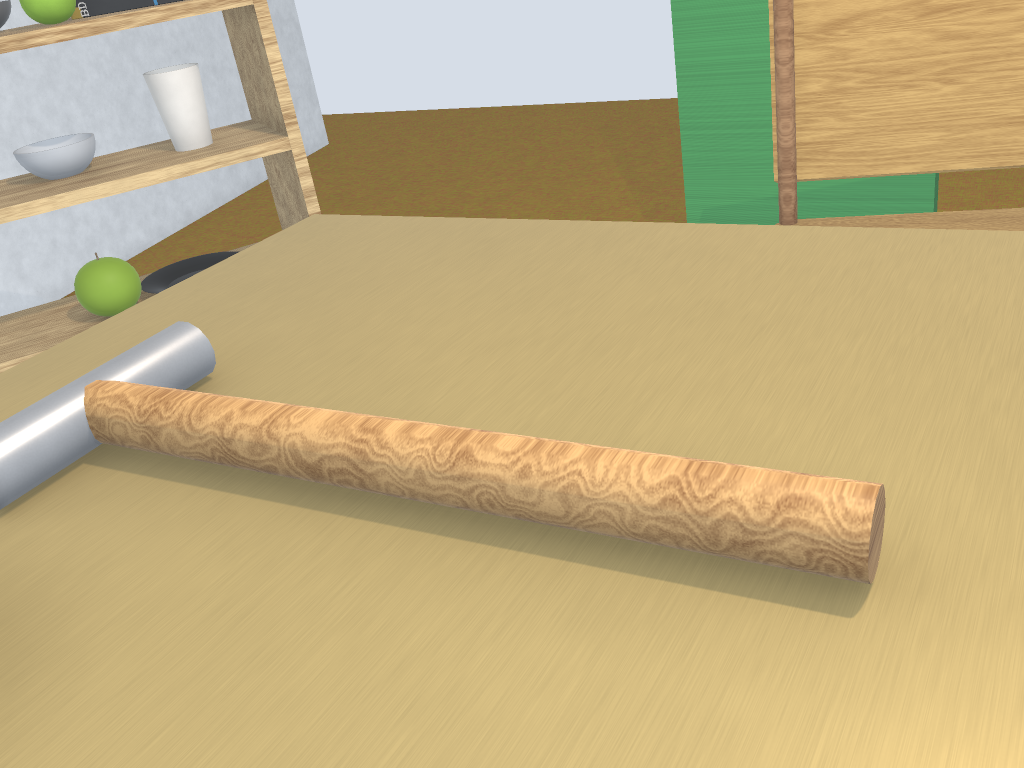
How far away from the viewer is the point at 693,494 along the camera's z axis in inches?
9.64

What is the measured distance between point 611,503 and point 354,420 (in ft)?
0.311

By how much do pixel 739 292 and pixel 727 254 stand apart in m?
0.048

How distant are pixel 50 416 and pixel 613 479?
22.0 cm

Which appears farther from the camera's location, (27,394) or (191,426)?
(27,394)

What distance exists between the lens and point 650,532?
9.95 inches

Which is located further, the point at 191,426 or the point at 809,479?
the point at 191,426

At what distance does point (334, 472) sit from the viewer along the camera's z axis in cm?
30.3

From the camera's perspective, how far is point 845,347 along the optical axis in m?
0.352

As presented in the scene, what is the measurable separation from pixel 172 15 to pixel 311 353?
2.908ft

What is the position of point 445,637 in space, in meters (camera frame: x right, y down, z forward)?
(-0.017, 0.066, 0.245)

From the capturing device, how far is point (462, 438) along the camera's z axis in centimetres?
28.4

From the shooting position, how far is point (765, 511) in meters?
0.236

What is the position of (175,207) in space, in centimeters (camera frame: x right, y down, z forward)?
(-136.9, -71.8, 384.2)

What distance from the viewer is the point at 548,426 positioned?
0.334 meters

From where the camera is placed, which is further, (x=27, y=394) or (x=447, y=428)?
(x=27, y=394)

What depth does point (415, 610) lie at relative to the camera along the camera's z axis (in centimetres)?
25.6
